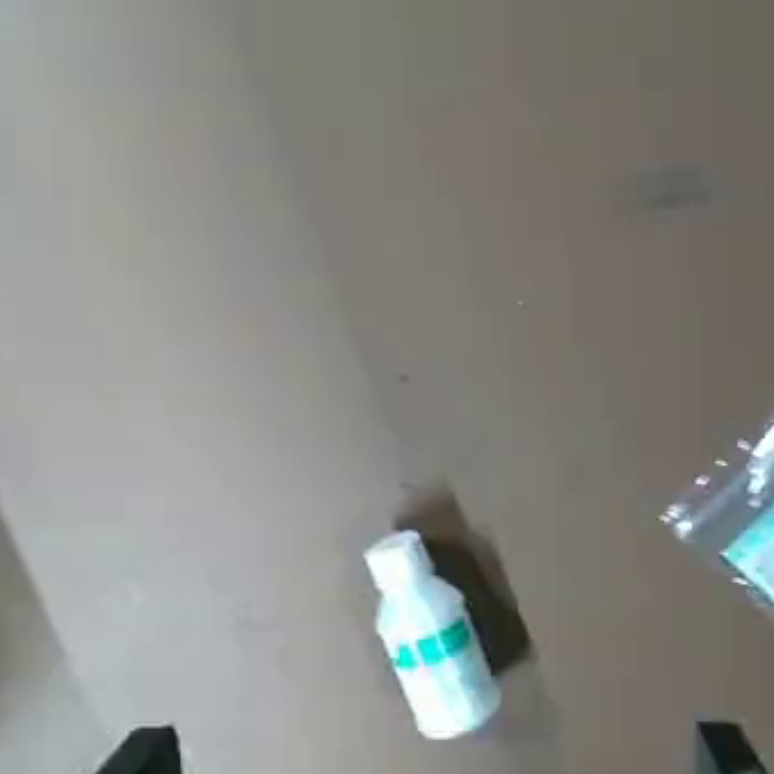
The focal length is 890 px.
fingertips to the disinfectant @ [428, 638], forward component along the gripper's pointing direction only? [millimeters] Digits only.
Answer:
269
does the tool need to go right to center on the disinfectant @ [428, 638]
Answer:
No
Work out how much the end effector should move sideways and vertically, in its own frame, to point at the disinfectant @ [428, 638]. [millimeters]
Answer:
25 left and 82 down
